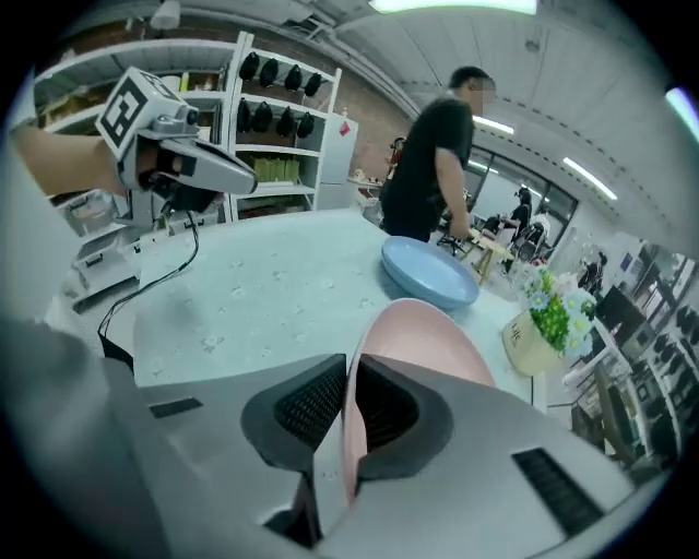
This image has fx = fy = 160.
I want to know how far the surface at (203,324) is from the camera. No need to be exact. 17 centimeters.
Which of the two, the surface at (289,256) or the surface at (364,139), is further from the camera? The surface at (364,139).
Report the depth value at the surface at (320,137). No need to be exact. 154 centimeters.
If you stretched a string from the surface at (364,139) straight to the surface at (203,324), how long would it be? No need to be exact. 368 centimeters.
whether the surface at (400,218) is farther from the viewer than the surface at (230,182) Yes.
